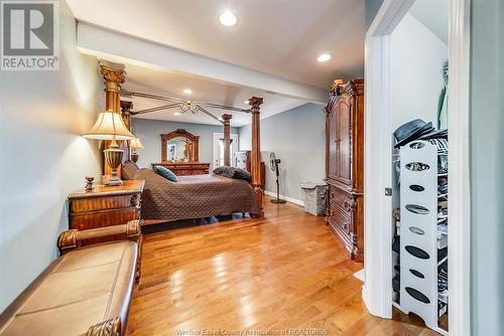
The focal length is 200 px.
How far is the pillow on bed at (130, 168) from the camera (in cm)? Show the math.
Endpoints: (129, 160), (129, 179)
Physical size ≈ 27.8 cm
Size in the image = 179 − 160 = 19 px
Distance from the camera = focal length × physical size / size in the image = 200 × 27.8 / 19 = 292.6 cm
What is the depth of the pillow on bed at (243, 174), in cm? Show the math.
Endpoints: (233, 175), (251, 179)
Physical size ≈ 35.2 cm
Size in the image = √((251 − 233)² + (179 − 175)²) = 18 px
Distance from the camera = focal length × physical size / size in the image = 200 × 35.2 / 18 = 391.1 cm
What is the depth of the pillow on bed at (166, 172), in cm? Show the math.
Endpoints: (154, 166), (178, 180)
Physical size ≈ 45.9 cm
Size in the image = √((178 − 154)² + (180 − 166)²) = 28 px
Distance from the camera = focal length × physical size / size in the image = 200 × 45.9 / 28 = 327.9 cm
